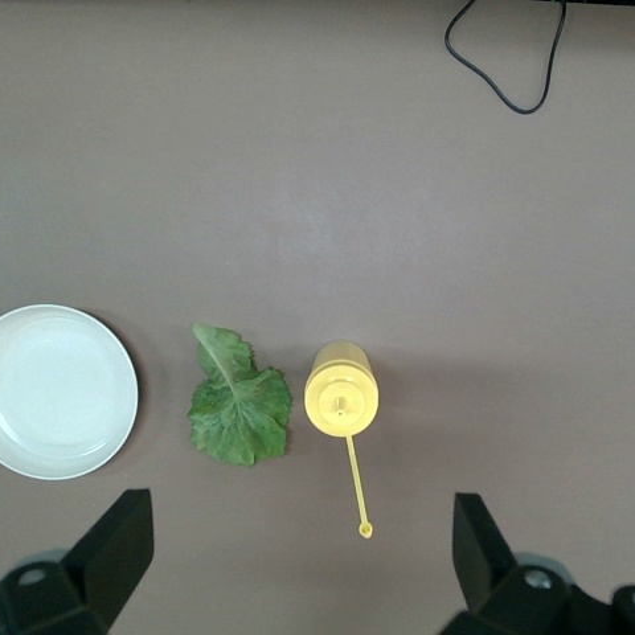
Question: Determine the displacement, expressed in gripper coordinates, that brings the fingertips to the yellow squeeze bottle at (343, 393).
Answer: right: 0.6 in, down: 1.1 in and forward: 9.6 in

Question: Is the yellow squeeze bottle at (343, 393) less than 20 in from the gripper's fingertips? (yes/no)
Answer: yes

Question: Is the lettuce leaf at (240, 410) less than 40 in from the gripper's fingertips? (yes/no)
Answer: yes

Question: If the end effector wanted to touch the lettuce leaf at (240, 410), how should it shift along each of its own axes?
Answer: left: 3.9 in, down: 3.5 in and forward: 15.8 in

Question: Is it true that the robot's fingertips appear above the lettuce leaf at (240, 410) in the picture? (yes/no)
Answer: no

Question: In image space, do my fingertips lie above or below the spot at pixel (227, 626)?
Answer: above

